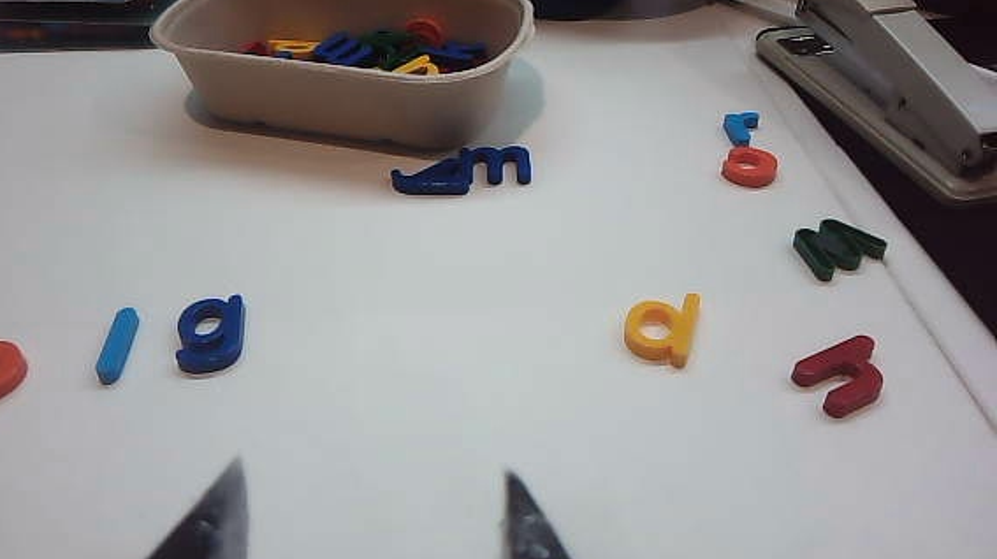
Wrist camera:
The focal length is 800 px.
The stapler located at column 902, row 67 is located 13.5 inches from the end effector's fingertips.
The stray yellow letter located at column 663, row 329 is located 8.2 inches from the end effector's fingertips.
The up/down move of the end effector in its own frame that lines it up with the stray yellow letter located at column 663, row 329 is 4.4 inches down.
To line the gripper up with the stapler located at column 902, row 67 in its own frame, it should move 8.1 inches right and 2.4 inches down.
